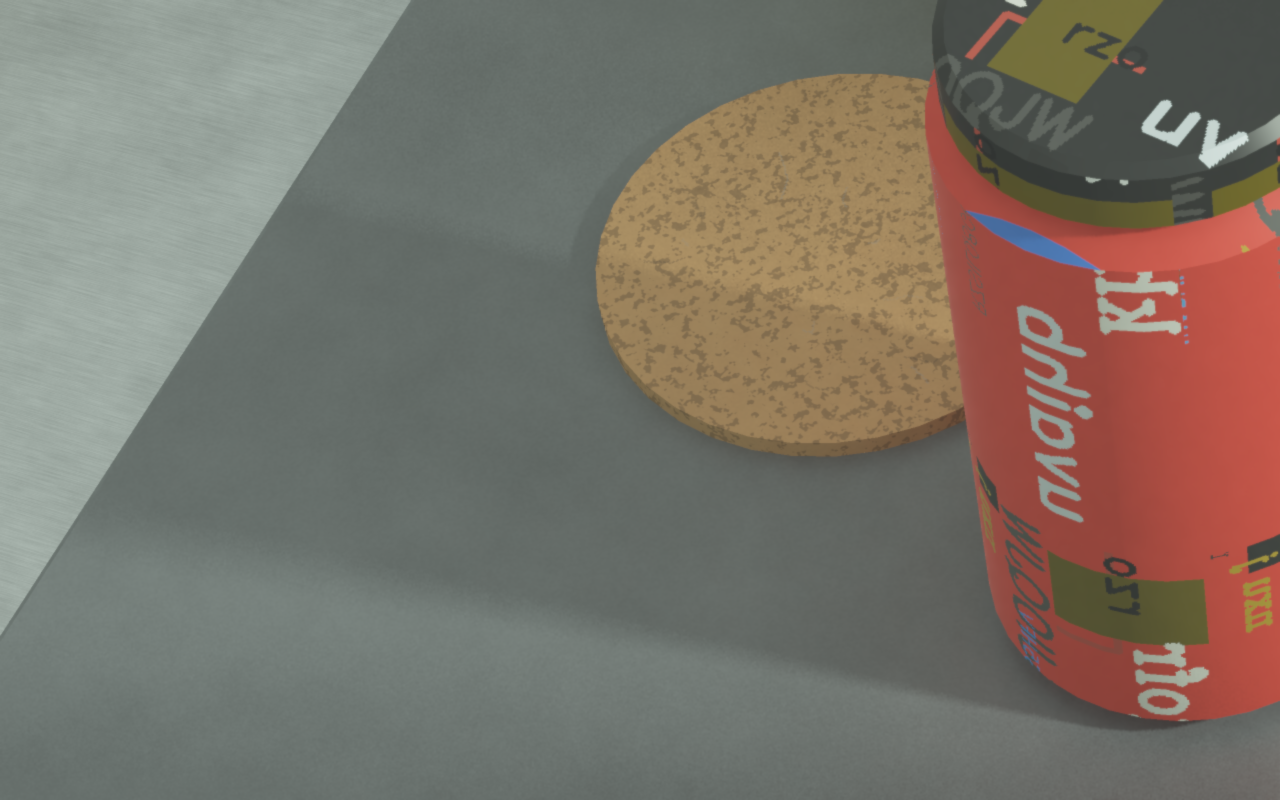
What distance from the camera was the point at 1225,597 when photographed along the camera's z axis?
0.75 m

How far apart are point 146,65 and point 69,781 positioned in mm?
1125

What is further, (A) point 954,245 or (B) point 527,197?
(B) point 527,197

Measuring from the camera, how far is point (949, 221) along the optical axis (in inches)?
27.88

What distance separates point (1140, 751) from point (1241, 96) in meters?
0.15

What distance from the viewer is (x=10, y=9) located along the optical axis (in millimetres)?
1944

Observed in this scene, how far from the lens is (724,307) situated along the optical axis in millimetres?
853

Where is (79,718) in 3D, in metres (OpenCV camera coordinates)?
(-0.103, 0.058, 0.819)

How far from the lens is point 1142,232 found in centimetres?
68.3

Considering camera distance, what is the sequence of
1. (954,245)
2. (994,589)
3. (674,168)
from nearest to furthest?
(954,245)
(994,589)
(674,168)

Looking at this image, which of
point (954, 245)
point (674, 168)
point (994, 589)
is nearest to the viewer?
point (954, 245)

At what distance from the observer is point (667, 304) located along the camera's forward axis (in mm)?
856

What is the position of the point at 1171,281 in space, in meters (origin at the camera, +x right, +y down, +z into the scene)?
(0.081, -0.018, 0.685)

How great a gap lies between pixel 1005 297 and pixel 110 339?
3.750ft

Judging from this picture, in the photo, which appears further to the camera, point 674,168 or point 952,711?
point 674,168

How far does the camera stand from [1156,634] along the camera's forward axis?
0.76 m

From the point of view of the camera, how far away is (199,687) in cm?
81.9

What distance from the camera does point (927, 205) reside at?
2.828 ft

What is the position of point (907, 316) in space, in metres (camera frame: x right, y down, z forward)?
(0.051, -0.016, 0.845)

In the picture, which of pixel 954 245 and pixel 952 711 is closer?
pixel 954 245

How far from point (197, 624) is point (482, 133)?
0.418ft

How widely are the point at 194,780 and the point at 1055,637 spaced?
15.8 cm

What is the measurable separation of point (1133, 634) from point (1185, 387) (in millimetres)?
68
